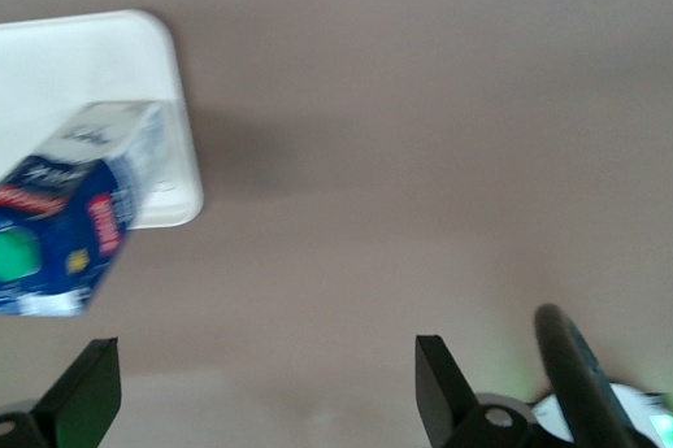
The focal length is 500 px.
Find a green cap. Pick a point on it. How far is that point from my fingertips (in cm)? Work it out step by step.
Where the fingertips would meet: pixel (267, 344), depth ≈ 16.4 cm
Green cap: pixel (9, 253), depth ≈ 30.5 cm
Forward = object depth − fingertip depth = 30.5 − 16.4 = 14.1 cm
Right of the fingertips ≈ -16.7 cm
Down from the fingertips ≈ -0.3 cm
Total distance = √(forward² + right² + down²) = √(14.1² + (-16.7)² + (-0.3)²) = 21.9 cm
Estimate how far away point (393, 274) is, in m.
0.553
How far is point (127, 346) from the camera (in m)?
0.620
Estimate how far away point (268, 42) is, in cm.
44.8
